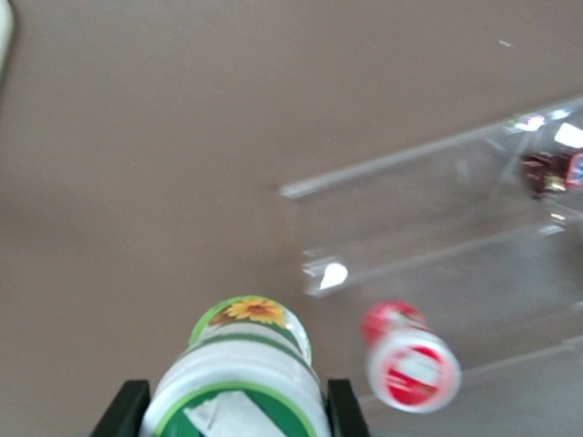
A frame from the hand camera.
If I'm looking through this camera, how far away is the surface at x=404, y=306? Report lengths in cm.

42.1 centimetres

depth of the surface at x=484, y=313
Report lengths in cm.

51.8 centimetres

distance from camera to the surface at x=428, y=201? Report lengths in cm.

50.3 centimetres

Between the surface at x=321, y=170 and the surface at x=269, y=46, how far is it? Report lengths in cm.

12.7 centimetres

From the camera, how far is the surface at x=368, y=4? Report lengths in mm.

476 millimetres

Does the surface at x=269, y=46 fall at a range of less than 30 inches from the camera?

Yep

